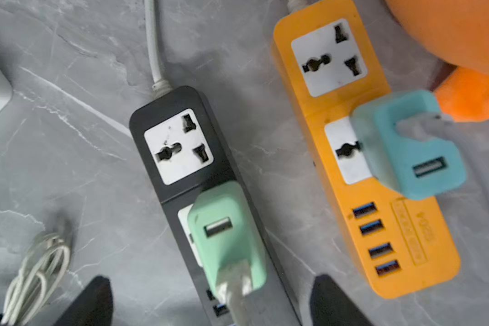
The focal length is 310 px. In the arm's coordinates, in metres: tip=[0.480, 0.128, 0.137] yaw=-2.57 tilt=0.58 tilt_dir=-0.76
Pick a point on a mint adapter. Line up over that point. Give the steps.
Mint adapter: pixel (226, 235)
Where the gripper would land: (218, 250)
Gap right in the picture ≈ 0.004 m
Gap up in the picture ≈ 0.006 m
Picture right, in the arm's axes = (cos(yaw), sin(yaw)) = (cos(-2.57), sin(-2.57)) = (-0.841, -0.541)
Picture up, in the arm's axes = (-sin(yaw), cos(yaw)) = (0.541, -0.841)
Move = gap right × picture right + gap up × picture up = 0.004 × (-0.841, -0.541) + 0.006 × (0.541, -0.841) = (0.000, -0.007) m
Goal = tip + move = (0.480, 0.128) + (0.000, -0.007) = (0.480, 0.121) m
Length of the move = √(0.000² + (-0.007)²) = 0.007 m
Lined up already (within 0.02 m)? 0.007 < 0.02, so yes
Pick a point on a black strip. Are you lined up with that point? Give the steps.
Black strip: pixel (167, 98)
Where the gripper would land: (218, 250)
Gap right in the picture ≈ -0.036 m
Gap up in the picture ≈ 0.071 m
Picture right, in the arm's axes = (cos(yaw), sin(yaw)) = (cos(-2.57), sin(-2.57)) = (-0.841, -0.541)
Picture up, in the arm's axes = (-sin(yaw), cos(yaw)) = (0.541, -0.841)
Move = gap right × picture right + gap up × picture up = -0.036 × (-0.841, -0.541) + 0.071 × (0.541, -0.841) = (0.069, -0.040) m
Goal = tip + move = (0.480, 0.128) + (0.069, -0.040) = (0.549, 0.088) m
Length of the move = √(0.069² + (-0.040)²) = 0.080 m
Lined up (within 0.02 m)? 0.080 ≥ 0.02, so no
